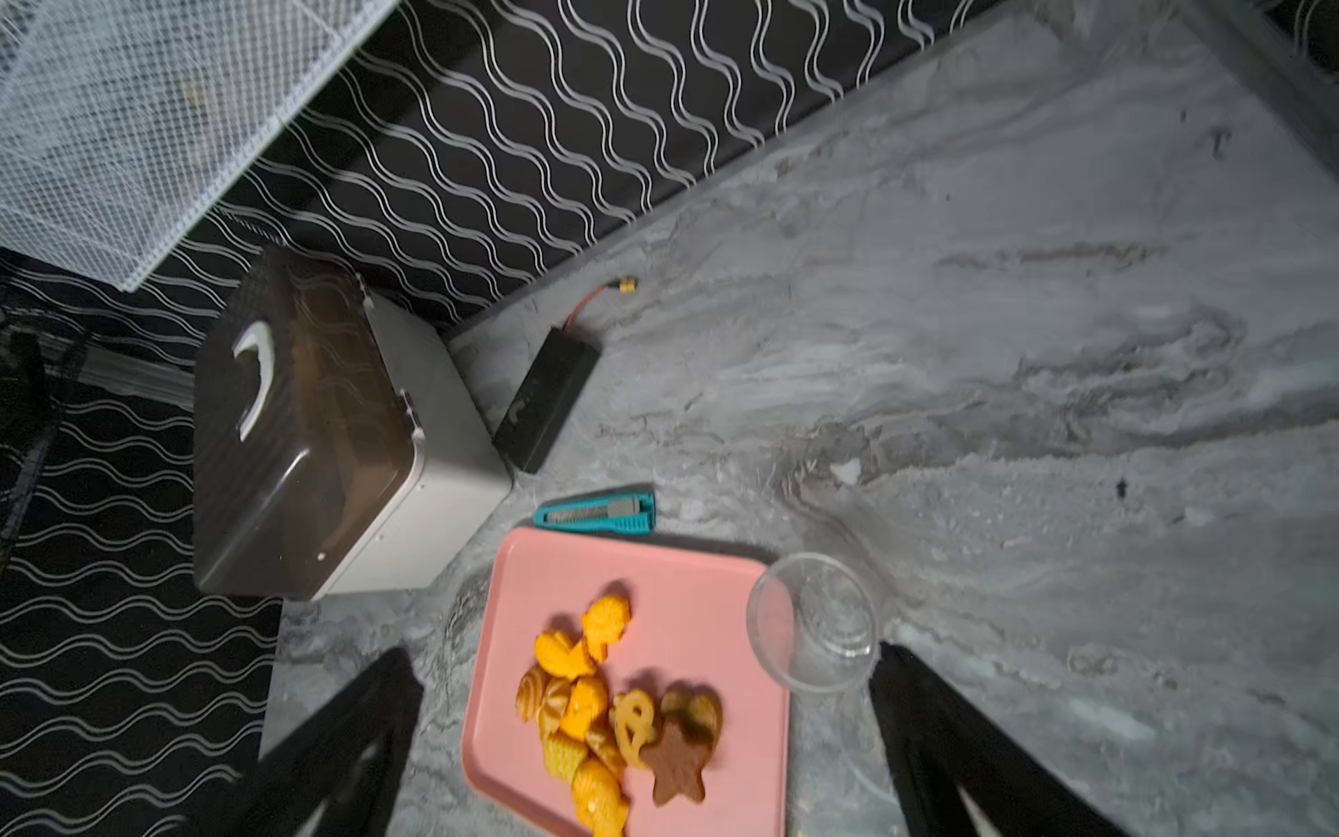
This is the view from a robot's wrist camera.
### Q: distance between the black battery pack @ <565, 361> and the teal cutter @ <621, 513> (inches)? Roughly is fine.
7 inches

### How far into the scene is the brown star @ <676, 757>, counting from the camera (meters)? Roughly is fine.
0.33 meters

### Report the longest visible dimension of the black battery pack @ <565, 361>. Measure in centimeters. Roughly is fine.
14 centimeters

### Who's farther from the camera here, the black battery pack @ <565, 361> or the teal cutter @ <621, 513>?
the black battery pack

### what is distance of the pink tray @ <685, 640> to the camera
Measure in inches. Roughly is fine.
15 inches

